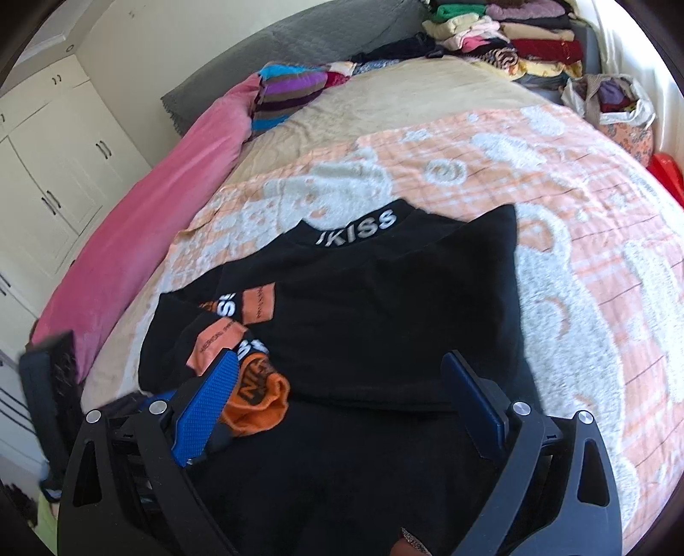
At which pixel can you see a striped cushion, and how far away, in millimetres? (Use 'null' if it's out of view.)

(x=290, y=94), 867 mm

Where in the image do you see the cuff, and how far from the camera (in millimetres)? (Use 'null' if it's out of view.)

(x=256, y=397), 186 mm

Is the pink duvet @ (x=162, y=205) less than 260 mm out from the lens? Yes or no? (Use 'null' if it's out of view.)

No

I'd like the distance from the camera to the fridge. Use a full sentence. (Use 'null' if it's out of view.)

null

